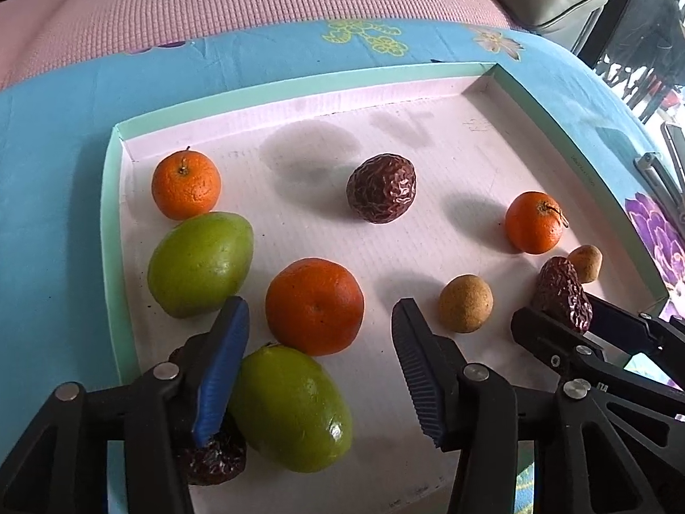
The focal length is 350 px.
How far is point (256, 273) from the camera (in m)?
0.15
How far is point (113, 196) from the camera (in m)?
0.15
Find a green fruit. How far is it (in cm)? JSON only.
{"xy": [287, 405], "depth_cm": 9.5}
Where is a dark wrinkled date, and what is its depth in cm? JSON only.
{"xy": [561, 298], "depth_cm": 13.4}
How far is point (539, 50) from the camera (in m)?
0.34
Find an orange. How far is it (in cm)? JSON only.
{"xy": [315, 300], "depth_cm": 11.9}
